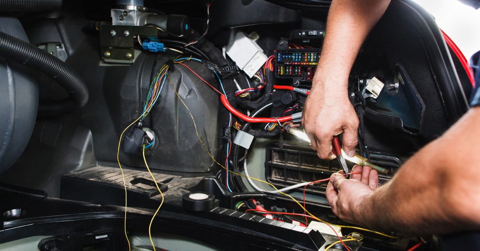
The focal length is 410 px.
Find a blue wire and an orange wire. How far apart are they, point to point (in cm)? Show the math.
Blue wire: at (229, 126), depth ~ 92.6 cm
Orange wire: at (314, 182), depth ~ 84.0 cm
Offset across the image ~ 21.1 cm
Depth offset = 92.6 - 84.0 = 8.6 cm
Straight-line distance = sqrt(offset across the image**2 + depth offset**2) = sqrt(21.1**2 + 8.6**2) = 22.8 cm
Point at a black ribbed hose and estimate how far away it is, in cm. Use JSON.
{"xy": [237, 147], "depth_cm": 90.7}
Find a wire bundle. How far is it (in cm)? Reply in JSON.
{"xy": [154, 90], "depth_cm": 88.7}
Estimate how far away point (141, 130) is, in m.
0.88
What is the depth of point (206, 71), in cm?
92.2
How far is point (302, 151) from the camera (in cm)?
86.7
